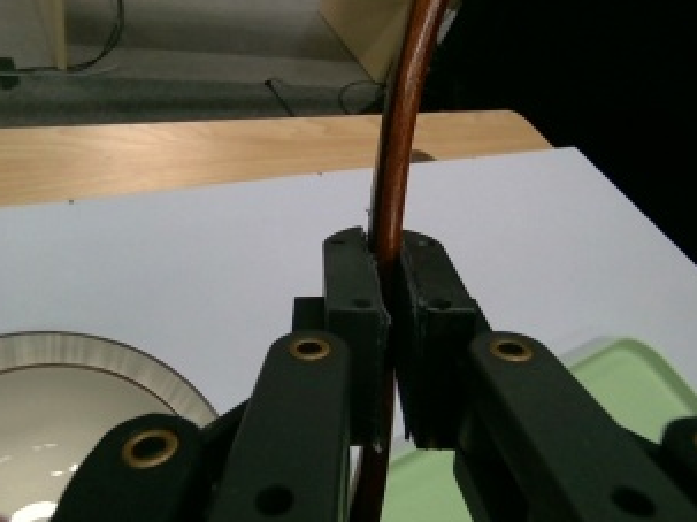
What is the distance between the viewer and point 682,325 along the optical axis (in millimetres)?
491

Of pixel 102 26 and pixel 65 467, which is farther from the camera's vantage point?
pixel 102 26

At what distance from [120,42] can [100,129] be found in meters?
1.494

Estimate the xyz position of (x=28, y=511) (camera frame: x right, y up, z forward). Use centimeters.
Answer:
(-13.8, -10.9, 20.8)

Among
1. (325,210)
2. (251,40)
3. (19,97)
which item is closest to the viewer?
(325,210)

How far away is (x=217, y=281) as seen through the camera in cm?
32.9

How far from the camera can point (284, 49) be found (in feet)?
6.498

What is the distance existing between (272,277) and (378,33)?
1.913 m

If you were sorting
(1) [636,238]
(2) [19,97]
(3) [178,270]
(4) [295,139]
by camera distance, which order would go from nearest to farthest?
1. (3) [178,270]
2. (4) [295,139]
3. (1) [636,238]
4. (2) [19,97]

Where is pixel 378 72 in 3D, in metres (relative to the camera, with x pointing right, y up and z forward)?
(0.119, 0.768, 2.041)

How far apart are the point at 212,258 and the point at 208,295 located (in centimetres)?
3.1

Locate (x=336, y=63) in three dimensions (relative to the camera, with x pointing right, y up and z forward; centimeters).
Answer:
(-4.9, 81.3, 205.4)

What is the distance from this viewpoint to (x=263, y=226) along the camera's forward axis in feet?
1.228

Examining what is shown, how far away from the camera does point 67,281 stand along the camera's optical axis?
29.0 cm

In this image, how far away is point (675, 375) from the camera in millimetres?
417

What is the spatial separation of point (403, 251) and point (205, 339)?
0.227 metres

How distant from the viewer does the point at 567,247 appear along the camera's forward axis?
50.6 centimetres

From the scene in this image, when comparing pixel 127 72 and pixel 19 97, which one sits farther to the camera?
pixel 127 72

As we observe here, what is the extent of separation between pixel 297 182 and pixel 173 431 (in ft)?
1.216

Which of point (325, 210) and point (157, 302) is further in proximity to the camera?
point (325, 210)

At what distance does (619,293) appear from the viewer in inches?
19.17

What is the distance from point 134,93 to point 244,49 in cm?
53.0

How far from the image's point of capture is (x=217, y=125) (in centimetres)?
46.1
